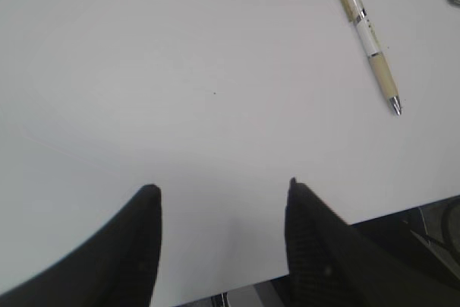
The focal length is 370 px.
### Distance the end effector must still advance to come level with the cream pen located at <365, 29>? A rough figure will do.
223 mm

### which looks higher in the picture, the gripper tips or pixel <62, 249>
the gripper tips

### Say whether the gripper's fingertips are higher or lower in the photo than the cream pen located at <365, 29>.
lower

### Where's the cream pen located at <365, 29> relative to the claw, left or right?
right

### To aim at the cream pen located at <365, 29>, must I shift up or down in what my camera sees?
up

